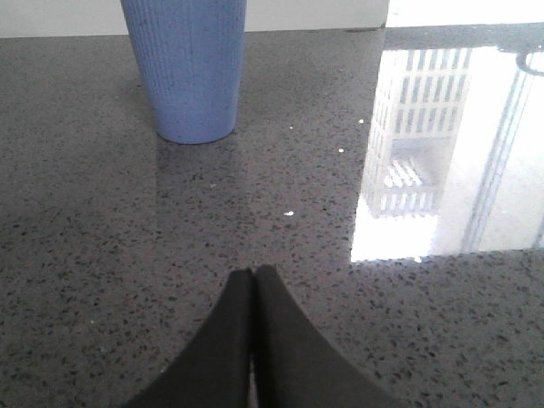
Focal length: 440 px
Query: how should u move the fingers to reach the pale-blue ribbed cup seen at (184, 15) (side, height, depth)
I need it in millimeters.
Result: left 37, up 69 and forward 161
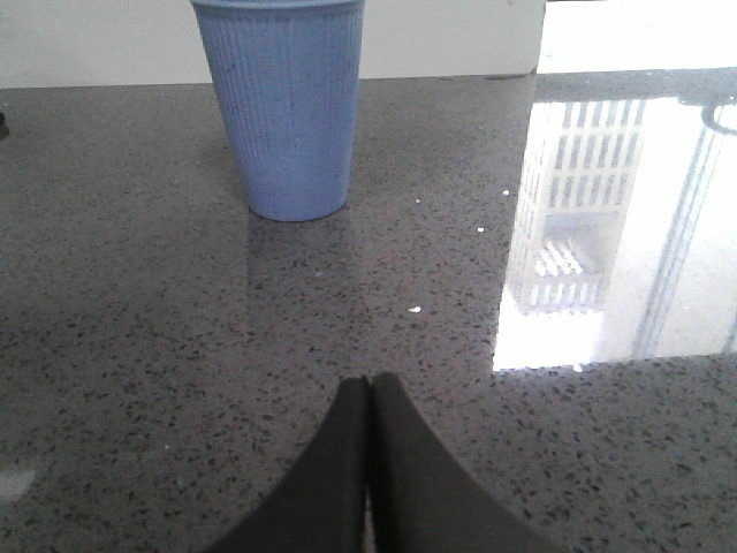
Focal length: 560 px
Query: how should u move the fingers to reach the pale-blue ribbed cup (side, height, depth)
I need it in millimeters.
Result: left 37, up 69 and forward 161
